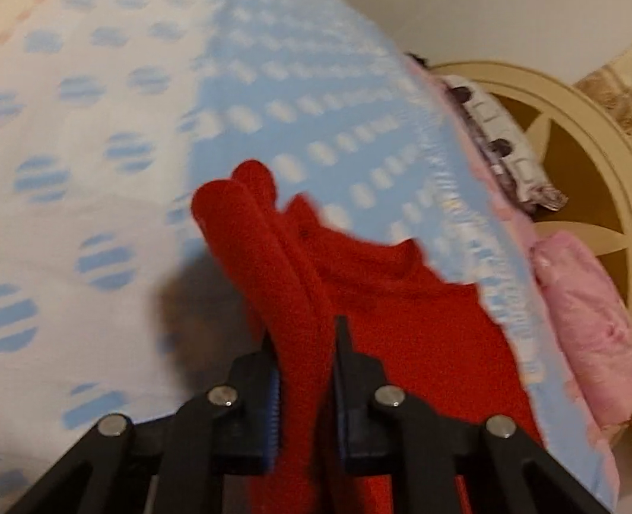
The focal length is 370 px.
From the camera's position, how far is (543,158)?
1.146 m

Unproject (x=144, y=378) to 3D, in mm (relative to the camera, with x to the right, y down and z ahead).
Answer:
(-71, 52, 134)

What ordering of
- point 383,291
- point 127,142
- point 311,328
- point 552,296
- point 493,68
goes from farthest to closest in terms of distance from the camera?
1. point 493,68
2. point 552,296
3. point 383,291
4. point 127,142
5. point 311,328

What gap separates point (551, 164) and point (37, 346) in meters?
1.467

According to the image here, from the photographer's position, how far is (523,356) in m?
0.459

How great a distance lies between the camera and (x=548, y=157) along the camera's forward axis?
1131 millimetres

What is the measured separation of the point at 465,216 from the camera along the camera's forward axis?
0.536 meters

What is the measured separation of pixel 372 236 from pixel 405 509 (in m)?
0.271

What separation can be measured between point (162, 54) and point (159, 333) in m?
0.217

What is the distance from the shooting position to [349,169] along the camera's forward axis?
346 millimetres

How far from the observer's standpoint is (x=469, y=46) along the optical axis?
145.0 centimetres

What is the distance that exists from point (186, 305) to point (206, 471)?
11.7cm

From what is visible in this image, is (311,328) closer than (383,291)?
Yes

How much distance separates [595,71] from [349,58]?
121.7 cm

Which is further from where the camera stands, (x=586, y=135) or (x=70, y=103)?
(x=586, y=135)

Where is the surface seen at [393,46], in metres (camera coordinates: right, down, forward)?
(0.256, -0.678, 1.015)

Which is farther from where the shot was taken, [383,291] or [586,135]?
[586,135]

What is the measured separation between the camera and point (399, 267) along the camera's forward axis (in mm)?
296

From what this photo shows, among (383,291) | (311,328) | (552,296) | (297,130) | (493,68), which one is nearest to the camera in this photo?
(311,328)

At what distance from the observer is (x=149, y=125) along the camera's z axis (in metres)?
0.197

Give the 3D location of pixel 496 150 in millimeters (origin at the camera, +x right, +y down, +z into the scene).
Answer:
(568, -325, 998)

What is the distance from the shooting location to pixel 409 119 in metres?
0.596

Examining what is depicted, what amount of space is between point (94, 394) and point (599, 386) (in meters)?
0.912
